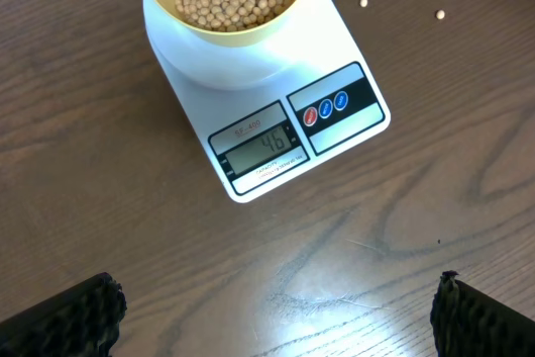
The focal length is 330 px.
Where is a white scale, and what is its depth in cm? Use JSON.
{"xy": [275, 125], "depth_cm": 26.9}
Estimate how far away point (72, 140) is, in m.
0.287
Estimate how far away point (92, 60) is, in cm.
29.2
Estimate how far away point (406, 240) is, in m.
0.284
